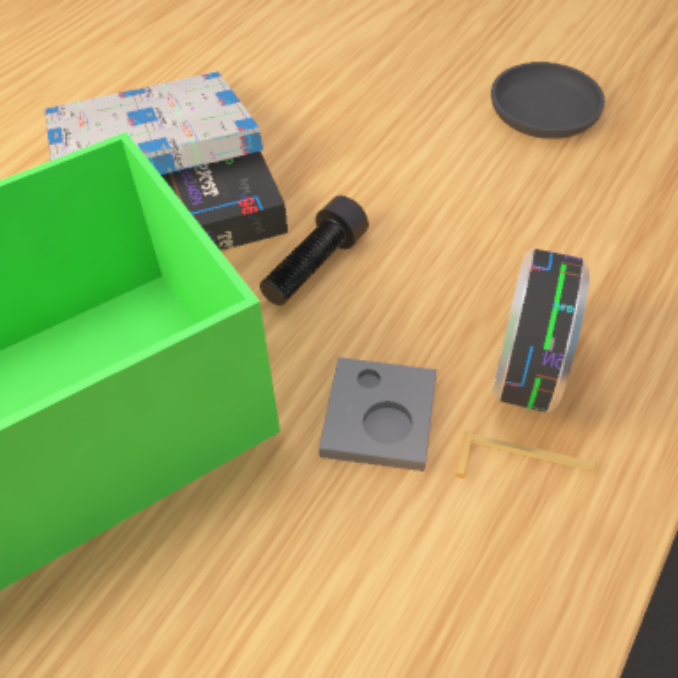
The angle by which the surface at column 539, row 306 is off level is 24°.
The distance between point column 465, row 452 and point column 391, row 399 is 5.0cm.
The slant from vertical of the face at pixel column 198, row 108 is 73°.
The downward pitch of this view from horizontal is 53°.
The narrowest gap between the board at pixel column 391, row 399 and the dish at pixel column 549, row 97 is 22.6cm.
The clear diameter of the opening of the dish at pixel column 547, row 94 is 7.9cm.
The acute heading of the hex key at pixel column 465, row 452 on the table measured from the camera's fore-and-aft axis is 72°.
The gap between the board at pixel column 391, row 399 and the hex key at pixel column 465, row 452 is 1.6cm.
